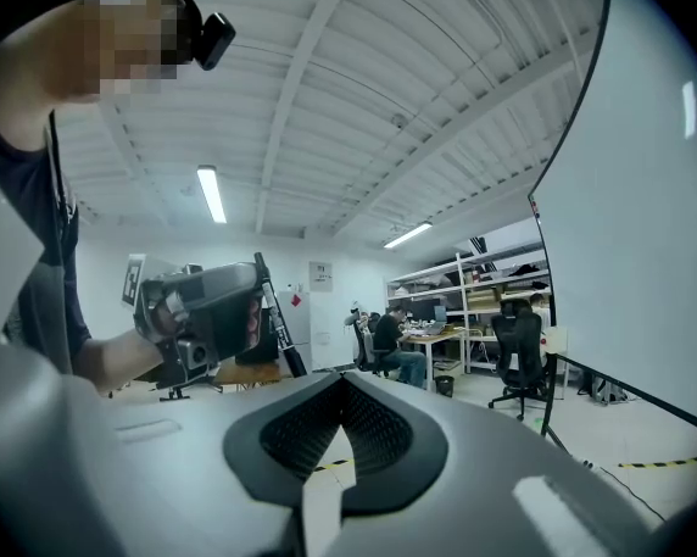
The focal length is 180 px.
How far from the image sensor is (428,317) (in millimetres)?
2881

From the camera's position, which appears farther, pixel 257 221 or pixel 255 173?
pixel 257 221

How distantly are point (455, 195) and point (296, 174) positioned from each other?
2.459 metres

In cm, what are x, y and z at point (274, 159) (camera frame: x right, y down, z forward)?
(-74.8, -123.3, 163.4)

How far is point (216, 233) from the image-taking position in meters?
2.850

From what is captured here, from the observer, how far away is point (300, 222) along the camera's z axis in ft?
11.258

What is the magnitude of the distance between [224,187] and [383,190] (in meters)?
2.180

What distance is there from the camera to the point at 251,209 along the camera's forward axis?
273.4 centimetres

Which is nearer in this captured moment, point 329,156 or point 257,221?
point 329,156

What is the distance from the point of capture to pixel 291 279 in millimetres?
3336

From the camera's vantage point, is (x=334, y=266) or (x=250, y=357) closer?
(x=250, y=357)

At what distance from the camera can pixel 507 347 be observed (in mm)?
1405

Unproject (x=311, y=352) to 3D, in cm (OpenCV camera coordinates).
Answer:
(-60.1, 120.9, 283.0)

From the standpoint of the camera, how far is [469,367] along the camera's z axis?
2.473 m

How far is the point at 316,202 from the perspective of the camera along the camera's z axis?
2.844m

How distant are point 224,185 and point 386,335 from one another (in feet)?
9.725

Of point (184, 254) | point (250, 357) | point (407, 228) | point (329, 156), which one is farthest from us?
point (407, 228)

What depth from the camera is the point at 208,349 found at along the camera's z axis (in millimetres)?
152

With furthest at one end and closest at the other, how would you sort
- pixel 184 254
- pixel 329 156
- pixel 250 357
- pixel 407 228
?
1. pixel 407 228
2. pixel 184 254
3. pixel 329 156
4. pixel 250 357

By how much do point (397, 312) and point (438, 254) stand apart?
2.453 metres

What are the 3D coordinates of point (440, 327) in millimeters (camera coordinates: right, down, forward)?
(1270, 666, 2352)

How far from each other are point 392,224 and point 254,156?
106.96 inches

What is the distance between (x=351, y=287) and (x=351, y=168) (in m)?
2.258
